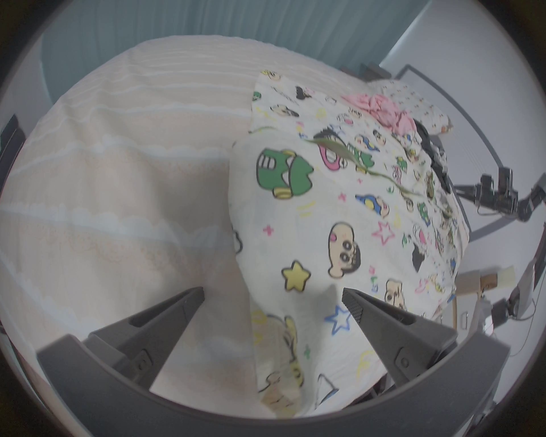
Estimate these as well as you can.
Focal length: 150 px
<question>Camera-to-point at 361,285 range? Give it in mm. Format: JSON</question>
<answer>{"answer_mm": 106}</answer>
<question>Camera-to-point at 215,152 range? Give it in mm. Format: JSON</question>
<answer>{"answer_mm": 119}</answer>
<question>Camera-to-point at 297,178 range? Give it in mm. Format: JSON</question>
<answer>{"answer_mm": 120}</answer>
